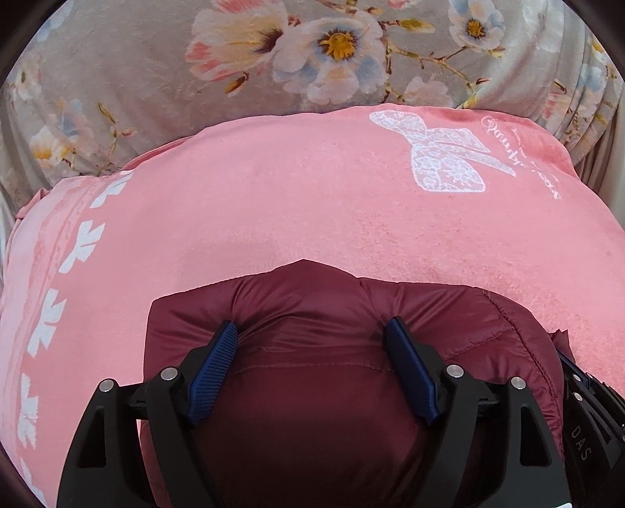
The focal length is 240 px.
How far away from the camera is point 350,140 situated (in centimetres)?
32.3

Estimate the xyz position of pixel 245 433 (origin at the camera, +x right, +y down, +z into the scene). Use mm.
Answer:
(-28, 72, 81)

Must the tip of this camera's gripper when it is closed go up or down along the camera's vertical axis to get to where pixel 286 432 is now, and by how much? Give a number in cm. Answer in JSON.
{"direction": "down", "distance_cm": 3.5}

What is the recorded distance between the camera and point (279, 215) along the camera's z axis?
0.241m

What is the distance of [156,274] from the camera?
0.212 m

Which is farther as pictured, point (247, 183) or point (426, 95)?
point (426, 95)

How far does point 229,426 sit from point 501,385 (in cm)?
11.2

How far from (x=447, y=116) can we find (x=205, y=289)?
1.791 feet

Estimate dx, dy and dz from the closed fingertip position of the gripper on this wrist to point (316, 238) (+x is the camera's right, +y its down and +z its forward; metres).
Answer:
(0.003, -0.056, 0.084)

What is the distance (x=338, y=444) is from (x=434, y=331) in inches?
2.74

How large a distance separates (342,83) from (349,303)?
441 millimetres

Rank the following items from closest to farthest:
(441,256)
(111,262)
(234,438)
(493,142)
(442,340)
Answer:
(234,438) < (442,340) < (441,256) < (111,262) < (493,142)

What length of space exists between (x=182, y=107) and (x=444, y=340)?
512 mm

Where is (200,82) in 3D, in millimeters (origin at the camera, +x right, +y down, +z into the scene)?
(-198, -316, 304)

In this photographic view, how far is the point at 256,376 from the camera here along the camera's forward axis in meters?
0.100

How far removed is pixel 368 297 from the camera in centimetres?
11.7

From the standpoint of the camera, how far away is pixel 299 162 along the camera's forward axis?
29.1 cm

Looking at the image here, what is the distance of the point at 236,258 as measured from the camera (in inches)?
8.38

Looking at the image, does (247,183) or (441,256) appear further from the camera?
(247,183)

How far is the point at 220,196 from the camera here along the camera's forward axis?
0.275 m

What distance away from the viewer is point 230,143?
13.24 inches

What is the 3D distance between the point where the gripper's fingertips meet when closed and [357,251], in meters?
0.091

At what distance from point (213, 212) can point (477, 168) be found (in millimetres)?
361

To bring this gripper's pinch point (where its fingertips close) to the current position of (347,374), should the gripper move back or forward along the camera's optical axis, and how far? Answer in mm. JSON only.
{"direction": "back", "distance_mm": 33}

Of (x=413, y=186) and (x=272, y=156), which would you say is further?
(x=272, y=156)

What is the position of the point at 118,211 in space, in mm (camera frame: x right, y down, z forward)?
(-327, -84, 301)

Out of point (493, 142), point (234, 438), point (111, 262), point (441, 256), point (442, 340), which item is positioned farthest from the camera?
point (493, 142)
